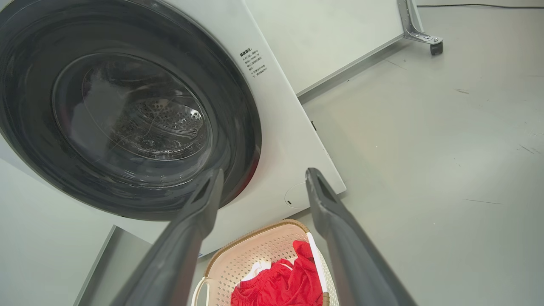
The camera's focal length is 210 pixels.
depth reading for the spot at (295, 167): 51 centimetres
the spot at (339, 168) distance to camera: 71 centimetres
larger camera distance the spot at (169, 152) or the spot at (297, 107): the spot at (169, 152)
